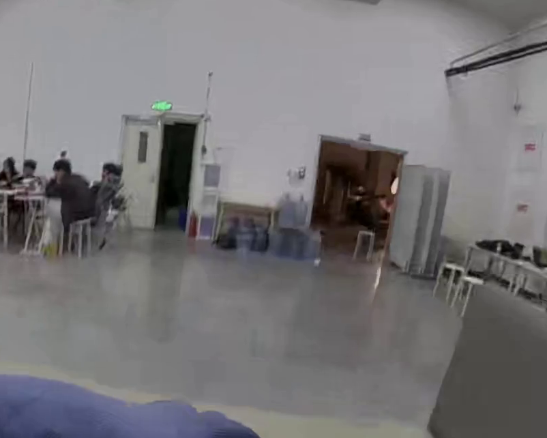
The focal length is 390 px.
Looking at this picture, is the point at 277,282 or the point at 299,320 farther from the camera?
the point at 277,282

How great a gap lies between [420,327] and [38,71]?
758.1cm

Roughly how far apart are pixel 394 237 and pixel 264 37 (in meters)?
4.245

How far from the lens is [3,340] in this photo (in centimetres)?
205.1

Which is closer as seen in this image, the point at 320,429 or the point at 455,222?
the point at 320,429

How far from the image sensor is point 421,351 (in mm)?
3311

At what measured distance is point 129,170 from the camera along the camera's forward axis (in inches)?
264.68

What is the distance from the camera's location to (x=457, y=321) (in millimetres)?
4292

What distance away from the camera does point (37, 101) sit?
6.300 metres

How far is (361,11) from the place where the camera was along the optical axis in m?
6.758

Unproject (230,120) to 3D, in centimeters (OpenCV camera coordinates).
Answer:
(-70.3, -175.3, 676.6)

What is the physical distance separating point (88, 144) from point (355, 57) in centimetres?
517.1

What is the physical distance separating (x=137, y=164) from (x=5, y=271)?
3.693m

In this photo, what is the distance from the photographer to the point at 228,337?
2.974 metres

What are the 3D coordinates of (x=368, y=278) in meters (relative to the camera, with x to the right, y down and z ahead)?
(1.468, 0.867, 5.822)

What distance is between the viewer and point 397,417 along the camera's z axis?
215.6 cm

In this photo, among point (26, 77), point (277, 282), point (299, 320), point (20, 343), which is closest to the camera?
point (20, 343)

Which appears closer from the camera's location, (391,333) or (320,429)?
(320,429)

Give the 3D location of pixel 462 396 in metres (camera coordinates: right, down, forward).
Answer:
(0.587, 0.491, 1.005)

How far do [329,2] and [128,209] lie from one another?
5.435 metres

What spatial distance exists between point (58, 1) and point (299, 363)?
25.144ft

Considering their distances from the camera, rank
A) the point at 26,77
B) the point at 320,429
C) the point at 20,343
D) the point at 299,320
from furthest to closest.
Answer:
the point at 26,77 → the point at 299,320 → the point at 20,343 → the point at 320,429

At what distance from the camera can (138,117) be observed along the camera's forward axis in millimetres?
6591
